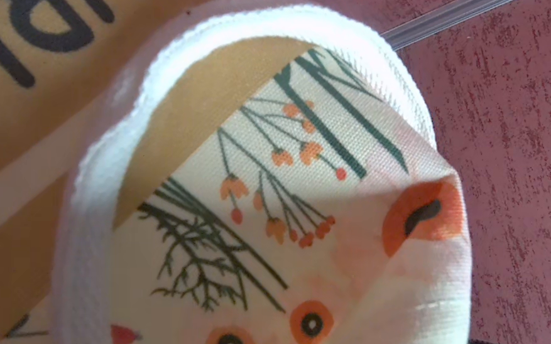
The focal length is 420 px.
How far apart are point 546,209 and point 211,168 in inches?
32.03

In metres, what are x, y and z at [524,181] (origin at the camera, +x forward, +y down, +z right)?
(0.768, 0.016, 0.473)

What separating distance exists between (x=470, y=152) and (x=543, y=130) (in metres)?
0.133

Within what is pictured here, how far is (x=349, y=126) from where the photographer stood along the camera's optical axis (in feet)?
0.443

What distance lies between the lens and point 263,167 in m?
0.131

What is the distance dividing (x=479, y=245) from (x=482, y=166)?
146 mm

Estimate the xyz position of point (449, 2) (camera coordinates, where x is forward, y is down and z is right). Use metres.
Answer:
(0.817, -0.312, 0.346)

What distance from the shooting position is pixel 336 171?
0.435 ft

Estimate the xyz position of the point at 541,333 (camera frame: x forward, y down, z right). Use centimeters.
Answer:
(74.5, 28.1, 49.5)

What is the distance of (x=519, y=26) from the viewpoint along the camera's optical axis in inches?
30.61

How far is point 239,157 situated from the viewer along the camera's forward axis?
130 mm

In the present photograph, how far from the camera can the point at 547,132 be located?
2.456ft

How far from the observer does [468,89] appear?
32.58 inches

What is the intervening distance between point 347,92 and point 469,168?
77.7 cm

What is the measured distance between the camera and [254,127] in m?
0.131

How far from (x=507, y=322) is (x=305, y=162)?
32.48 inches

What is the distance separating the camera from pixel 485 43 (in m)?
0.811

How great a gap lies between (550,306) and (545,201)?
0.181 meters
